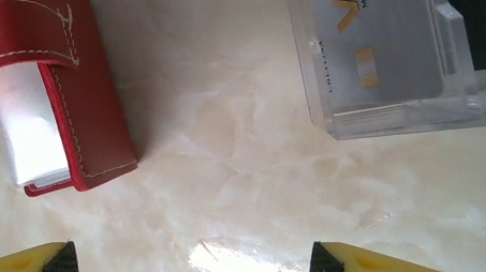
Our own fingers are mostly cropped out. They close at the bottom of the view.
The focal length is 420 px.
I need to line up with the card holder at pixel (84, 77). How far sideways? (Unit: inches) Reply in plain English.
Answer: Around 1.7 inches to the left.
